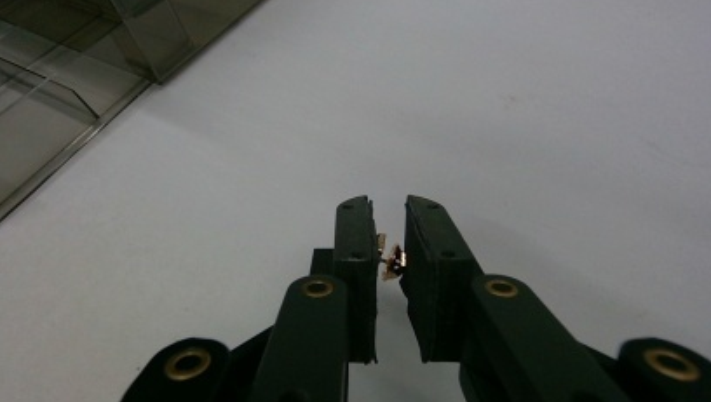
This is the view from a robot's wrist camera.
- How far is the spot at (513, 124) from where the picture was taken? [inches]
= 6.4
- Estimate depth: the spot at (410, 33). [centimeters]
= 20.4
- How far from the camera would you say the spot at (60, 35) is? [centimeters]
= 21.4
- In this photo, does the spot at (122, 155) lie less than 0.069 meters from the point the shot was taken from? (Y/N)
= N
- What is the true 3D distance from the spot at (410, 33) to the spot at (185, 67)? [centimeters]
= 12.2
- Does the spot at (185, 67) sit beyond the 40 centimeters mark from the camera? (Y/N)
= N
